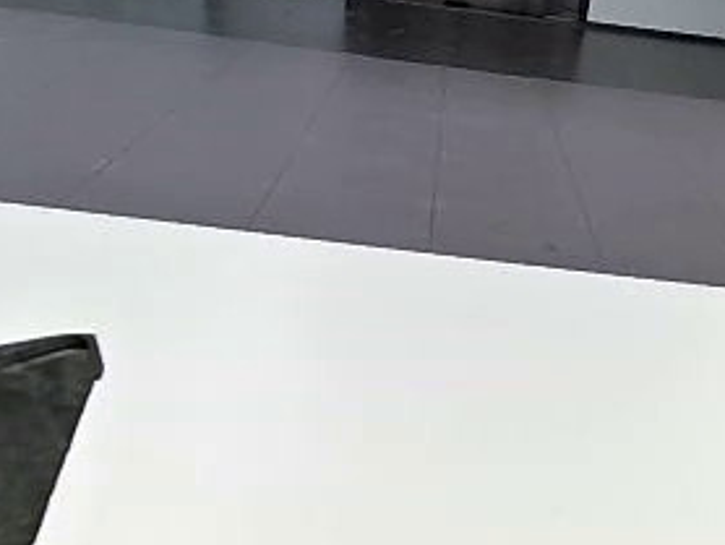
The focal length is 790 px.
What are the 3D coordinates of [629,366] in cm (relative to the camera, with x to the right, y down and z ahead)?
(11.9, 4.2, 33.8)

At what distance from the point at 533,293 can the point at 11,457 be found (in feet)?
1.07

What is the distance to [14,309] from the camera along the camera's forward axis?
35.1 cm

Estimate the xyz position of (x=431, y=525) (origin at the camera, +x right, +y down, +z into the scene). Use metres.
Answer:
(0.022, 0.081, 0.248)

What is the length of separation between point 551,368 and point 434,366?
0.05 metres

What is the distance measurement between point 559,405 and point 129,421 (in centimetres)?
16.0

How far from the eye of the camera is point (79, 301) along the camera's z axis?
1.176 feet

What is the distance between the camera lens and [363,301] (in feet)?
1.22

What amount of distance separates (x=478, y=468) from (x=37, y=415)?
202mm

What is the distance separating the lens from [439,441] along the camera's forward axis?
285 millimetres

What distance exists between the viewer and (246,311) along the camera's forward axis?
1.179 ft

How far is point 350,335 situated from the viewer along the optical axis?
0.34 metres

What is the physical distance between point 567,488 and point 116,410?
16.1 centimetres

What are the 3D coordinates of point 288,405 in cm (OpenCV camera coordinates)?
(-2.7, 5.0, 30.1)

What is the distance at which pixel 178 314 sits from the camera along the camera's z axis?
355mm

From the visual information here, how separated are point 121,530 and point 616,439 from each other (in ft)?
0.57

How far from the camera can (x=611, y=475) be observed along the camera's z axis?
0.27 meters

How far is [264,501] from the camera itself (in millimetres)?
256
